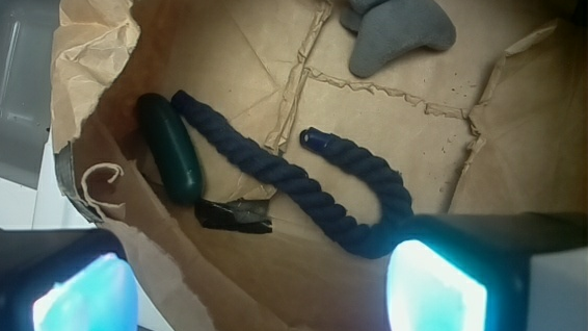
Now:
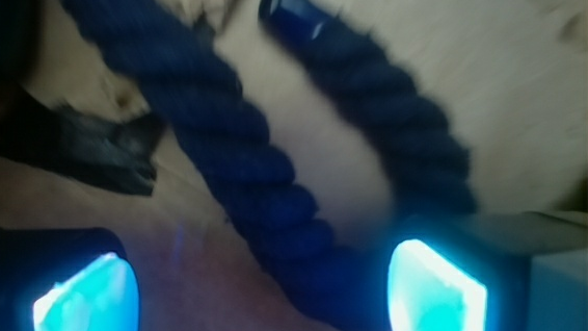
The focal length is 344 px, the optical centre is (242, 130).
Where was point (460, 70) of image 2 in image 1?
[387, 139]
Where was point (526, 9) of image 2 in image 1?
[407, 107]
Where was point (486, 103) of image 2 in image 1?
[402, 149]
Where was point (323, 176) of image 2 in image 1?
[346, 199]
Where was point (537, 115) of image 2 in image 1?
[426, 147]
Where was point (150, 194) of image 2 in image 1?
[271, 231]
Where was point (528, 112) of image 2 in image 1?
[421, 148]
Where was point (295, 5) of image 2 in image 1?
[315, 135]
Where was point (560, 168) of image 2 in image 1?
[445, 166]
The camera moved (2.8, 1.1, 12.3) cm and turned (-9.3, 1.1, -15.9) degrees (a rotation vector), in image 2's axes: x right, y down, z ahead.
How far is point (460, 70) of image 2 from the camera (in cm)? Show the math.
Match in image 1: (387, 139)
Lens distortion: too large to triangulate
Estimated depth ≈ 8.5 cm
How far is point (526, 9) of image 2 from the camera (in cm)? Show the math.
Match in image 1: (407, 107)
Lens distortion: too large to triangulate
Estimated depth ≈ 8.0 cm
